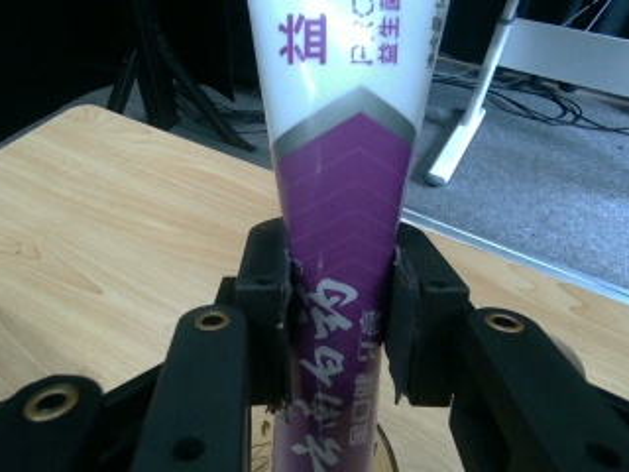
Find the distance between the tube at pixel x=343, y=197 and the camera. Its depth is about 8 cm.
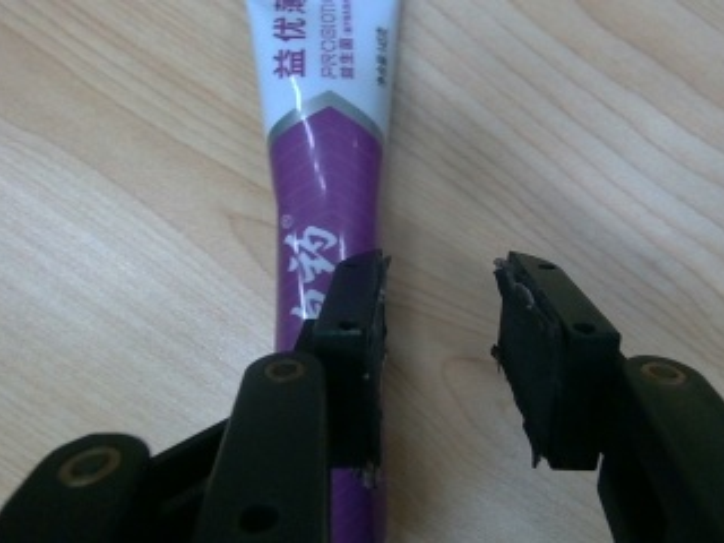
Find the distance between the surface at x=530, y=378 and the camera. Its depth is about 8 cm.
